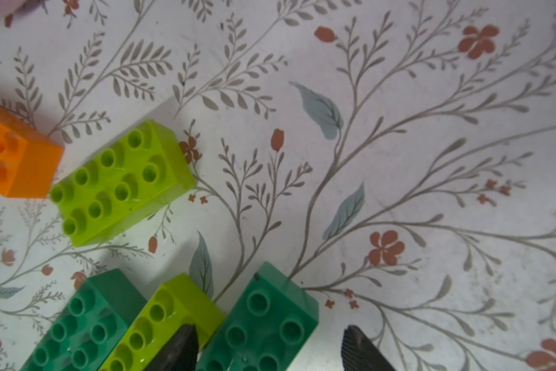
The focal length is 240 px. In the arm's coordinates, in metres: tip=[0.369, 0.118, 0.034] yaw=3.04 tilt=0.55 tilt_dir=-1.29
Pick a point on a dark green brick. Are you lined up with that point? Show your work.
Dark green brick: at (256, 349)
Going straight down, the gripper lands at: (271, 340)
Error right in the picture: about -0.007 m
Error up in the picture: about -0.005 m
Picture right, in the arm's axes = (cos(yaw), sin(yaw)) = (cos(3.04), sin(3.04)) = (-0.995, 0.101)
Picture up, in the arm's axes = (-sin(yaw), cos(yaw)) = (-0.101, -0.995)
Move = error right * picture right + error up * picture up = -0.007 * (-0.995, 0.101) + (-0.005) * (-0.101, -0.995) = (0.007, 0.004) m
Target = tip + move = (0.369, 0.118) + (0.007, 0.004) = (0.376, 0.122) m
Distance to move = sqrt(0.007^2 + 0.004^2) = 0.008 m
Lined up (within 0.02 m)? 0.008 < 0.02, so yes
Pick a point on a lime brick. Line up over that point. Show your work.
Lime brick: at (162, 320)
Going straight down, the gripper lands at: (271, 340)
Error right in the picture: about -0.051 m
Error up in the picture: about 0.003 m
Picture right, in the arm's axes = (cos(yaw), sin(yaw)) = (cos(3.04), sin(3.04)) = (-0.995, 0.101)
Picture up, in the arm's axes = (-sin(yaw), cos(yaw)) = (-0.101, -0.995)
Move = error right * picture right + error up * picture up = -0.051 * (-0.995, 0.101) + 0.003 * (-0.101, -0.995) = (0.050, -0.008) m
Target = tip + move = (0.369, 0.118) + (0.050, -0.008) = (0.419, 0.110) m
Distance to move = sqrt(0.050^2 + (-0.008)^2) = 0.051 m
Lined up before the move (within 0.02 m)? 0.051 >= 0.02, so no
